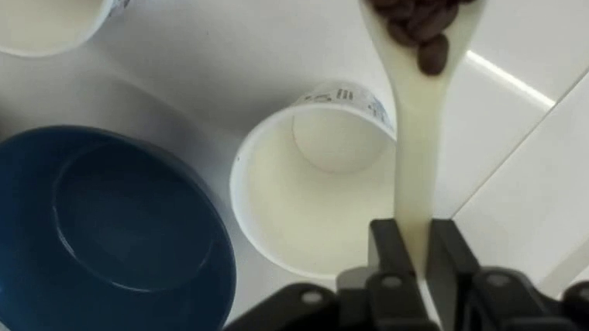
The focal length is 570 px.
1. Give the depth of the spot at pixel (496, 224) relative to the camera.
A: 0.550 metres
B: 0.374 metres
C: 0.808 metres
B
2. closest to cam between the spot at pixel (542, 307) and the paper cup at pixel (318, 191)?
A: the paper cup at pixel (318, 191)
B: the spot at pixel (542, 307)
B
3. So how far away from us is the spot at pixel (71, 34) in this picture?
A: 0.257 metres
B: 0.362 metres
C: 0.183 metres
A
